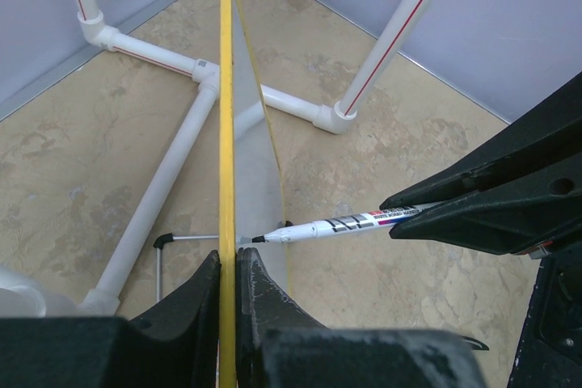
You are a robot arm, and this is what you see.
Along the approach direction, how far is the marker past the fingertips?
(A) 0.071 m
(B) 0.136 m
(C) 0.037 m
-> C
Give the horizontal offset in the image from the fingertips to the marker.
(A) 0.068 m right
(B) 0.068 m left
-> A
